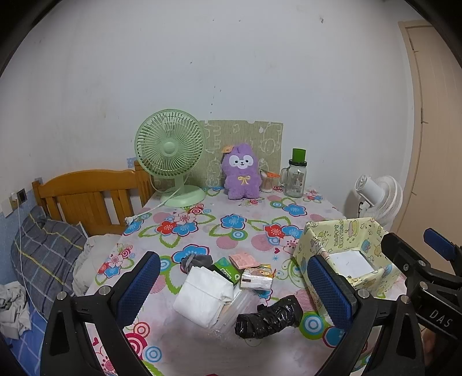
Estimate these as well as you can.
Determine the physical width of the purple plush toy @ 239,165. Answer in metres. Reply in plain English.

The purple plush toy @ 239,165 has a width of 0.127 m.

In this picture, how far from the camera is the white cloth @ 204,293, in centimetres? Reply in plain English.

Looking through the camera, the white cloth @ 204,293 is about 24.1 cm away.

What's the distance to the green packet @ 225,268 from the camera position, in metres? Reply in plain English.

The camera sees the green packet @ 225,268 at a depth of 0.308 m.

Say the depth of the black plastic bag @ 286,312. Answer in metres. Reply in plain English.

Measured from the camera, the black plastic bag @ 286,312 is 0.221 m away.

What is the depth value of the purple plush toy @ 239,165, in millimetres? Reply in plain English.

From the lens, the purple plush toy @ 239,165 is about 651 mm away.

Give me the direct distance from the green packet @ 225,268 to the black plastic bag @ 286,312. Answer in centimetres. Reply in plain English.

Going straight from the green packet @ 225,268 to the black plastic bag @ 286,312 covers 13.6 cm.

